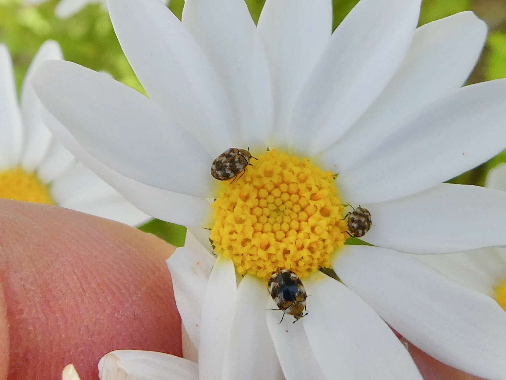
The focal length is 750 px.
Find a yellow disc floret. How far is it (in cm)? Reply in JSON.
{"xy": [278, 217], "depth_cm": 5.2}
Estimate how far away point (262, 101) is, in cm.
5.2
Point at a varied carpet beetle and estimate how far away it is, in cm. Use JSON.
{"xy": [288, 293], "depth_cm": 4.8}
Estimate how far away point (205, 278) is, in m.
0.05
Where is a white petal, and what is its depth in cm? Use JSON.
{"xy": [124, 128], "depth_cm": 4.7}
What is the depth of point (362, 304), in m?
0.05
